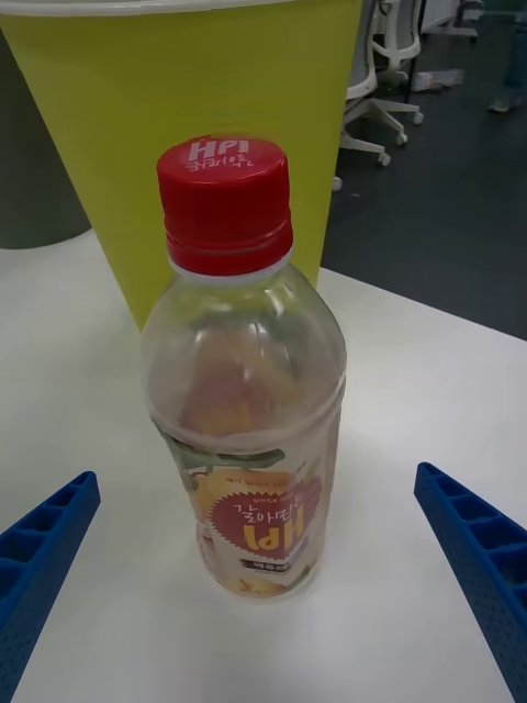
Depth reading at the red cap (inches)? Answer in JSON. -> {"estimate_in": 3.6}
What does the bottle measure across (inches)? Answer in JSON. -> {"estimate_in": 2.4}
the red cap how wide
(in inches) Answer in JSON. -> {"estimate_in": 1.1}
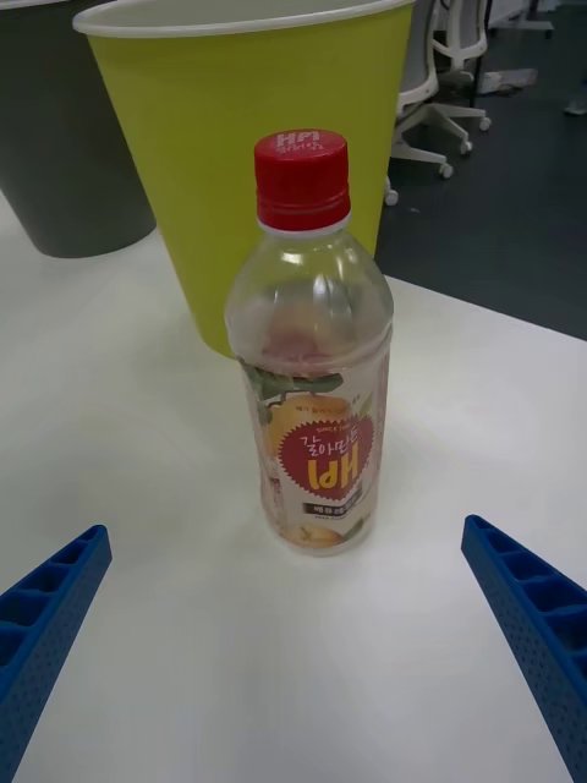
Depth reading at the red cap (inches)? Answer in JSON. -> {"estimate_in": 5.7}
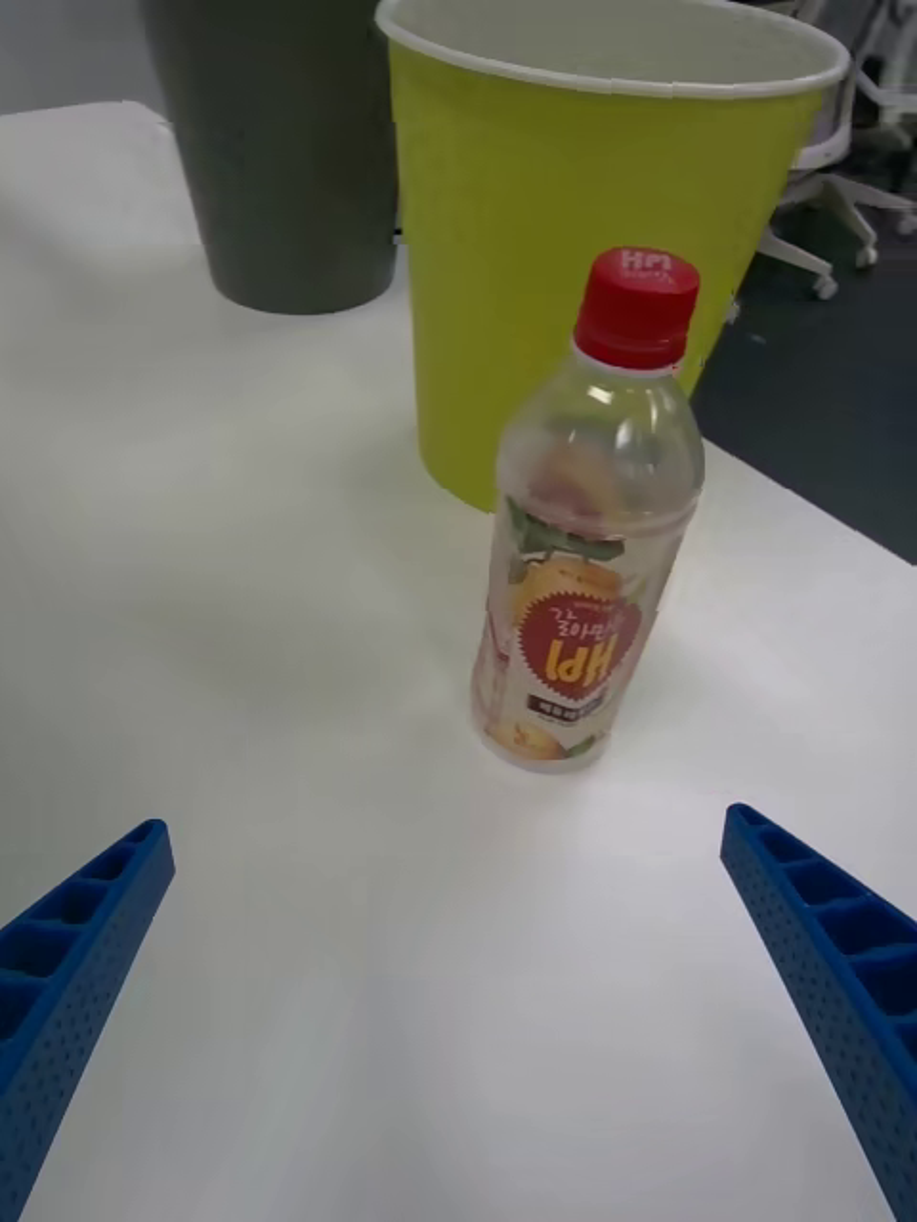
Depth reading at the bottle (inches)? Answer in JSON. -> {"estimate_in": 8.9}
